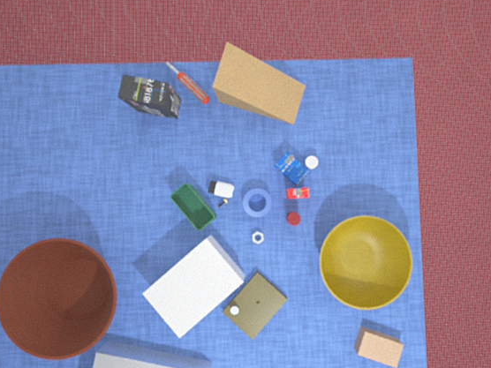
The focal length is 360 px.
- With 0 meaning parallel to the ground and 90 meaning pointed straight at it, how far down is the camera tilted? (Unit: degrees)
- 87°
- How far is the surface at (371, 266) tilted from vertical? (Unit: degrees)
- 84°
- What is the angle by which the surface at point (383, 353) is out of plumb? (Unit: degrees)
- 90°
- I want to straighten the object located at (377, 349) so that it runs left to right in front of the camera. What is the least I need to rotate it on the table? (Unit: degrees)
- 19°
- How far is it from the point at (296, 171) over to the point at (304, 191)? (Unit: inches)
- 2.1 inches
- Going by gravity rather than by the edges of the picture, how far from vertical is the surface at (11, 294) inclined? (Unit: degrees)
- 28°
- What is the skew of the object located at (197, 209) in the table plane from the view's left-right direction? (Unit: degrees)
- 50°
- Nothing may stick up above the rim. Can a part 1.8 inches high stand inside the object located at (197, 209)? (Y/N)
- N
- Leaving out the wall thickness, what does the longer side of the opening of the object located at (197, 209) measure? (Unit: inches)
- 3.0 inches
